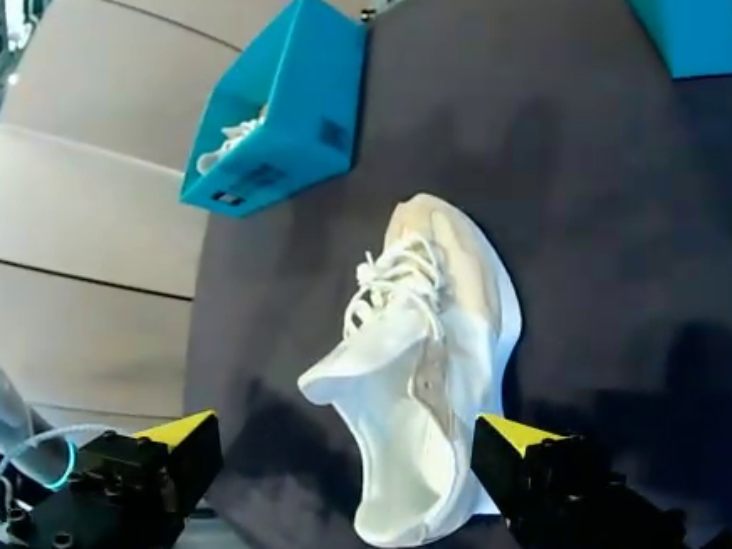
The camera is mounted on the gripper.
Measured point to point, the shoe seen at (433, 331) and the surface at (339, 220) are 28.2 centimeters apart.
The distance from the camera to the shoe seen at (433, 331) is 21.3 centimeters.
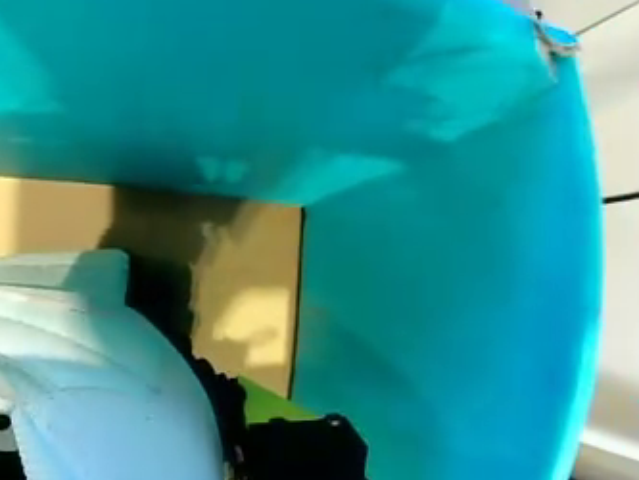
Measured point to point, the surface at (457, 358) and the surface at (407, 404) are 2.3 centimeters apart.
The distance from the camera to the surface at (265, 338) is 17.3 centimeters.
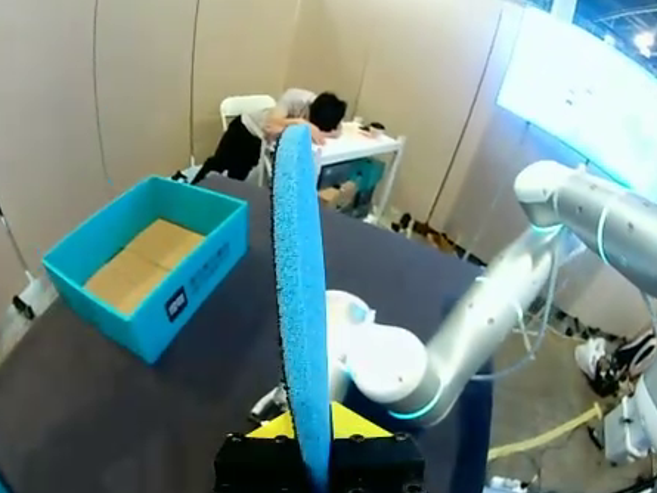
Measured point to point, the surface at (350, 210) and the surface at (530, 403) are 159.5 centimeters apart.
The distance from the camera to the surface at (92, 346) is 46.0 centimeters.
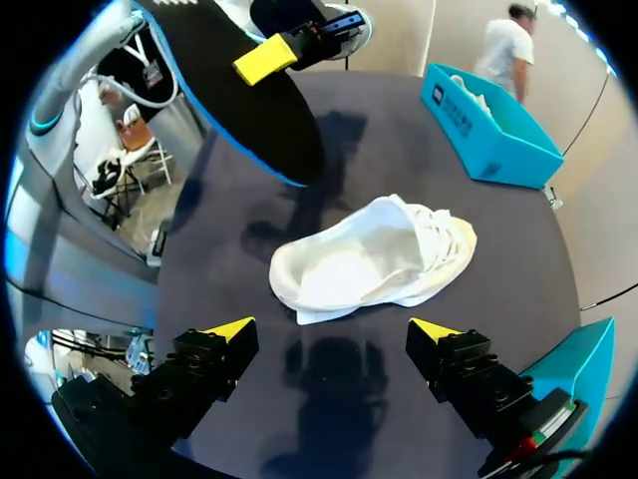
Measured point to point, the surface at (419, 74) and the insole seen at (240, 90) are 190.3 centimeters apart.
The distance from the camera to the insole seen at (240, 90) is 8.8 centimeters.
